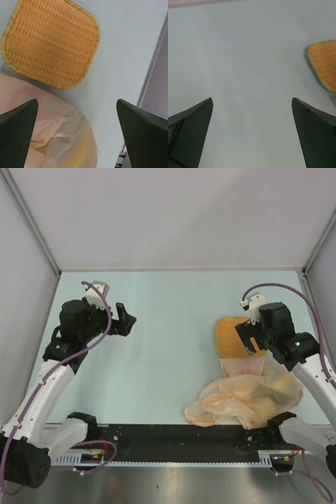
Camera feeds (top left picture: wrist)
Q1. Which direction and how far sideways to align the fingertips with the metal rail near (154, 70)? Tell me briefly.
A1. Best guess: 0.276 metres right.

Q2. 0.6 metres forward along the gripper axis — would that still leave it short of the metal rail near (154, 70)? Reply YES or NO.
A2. NO.

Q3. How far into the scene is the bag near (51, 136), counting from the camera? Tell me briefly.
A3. About 0.223 metres from the camera.

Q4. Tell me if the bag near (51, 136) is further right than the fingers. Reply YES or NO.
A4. NO.

